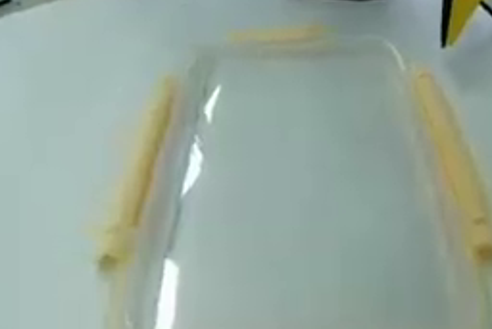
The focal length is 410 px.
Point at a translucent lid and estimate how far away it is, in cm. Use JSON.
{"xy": [298, 245], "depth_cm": 15.6}
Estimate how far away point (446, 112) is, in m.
0.201
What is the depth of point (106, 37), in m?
0.283
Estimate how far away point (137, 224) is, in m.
0.162
